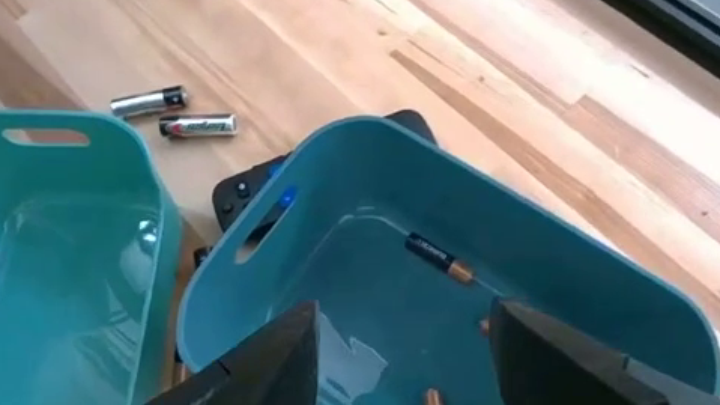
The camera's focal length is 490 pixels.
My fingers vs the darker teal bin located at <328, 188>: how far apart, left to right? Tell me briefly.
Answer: 31 mm left, more or less.
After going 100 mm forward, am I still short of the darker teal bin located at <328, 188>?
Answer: yes
